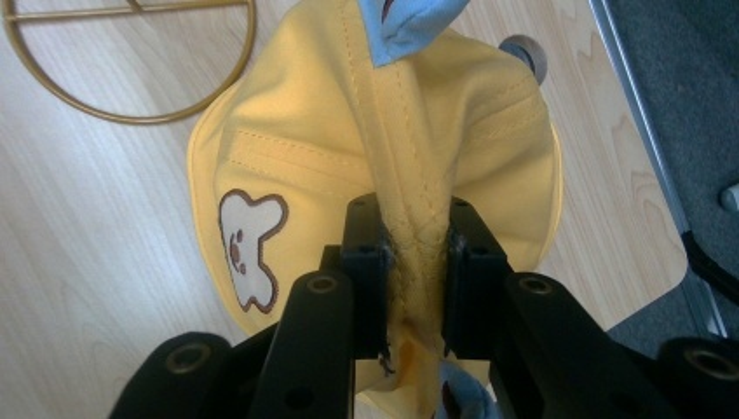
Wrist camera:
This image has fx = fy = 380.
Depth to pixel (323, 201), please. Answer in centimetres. The depth is 11.9 centimetres.
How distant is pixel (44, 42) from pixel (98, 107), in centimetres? 5.3 centimetres
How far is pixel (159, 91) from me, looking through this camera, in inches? Its depth is about 10.6 inches.
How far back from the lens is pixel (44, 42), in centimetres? 25.4 centimetres.
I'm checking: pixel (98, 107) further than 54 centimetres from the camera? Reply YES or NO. NO.
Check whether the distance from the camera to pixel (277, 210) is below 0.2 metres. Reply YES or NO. YES.
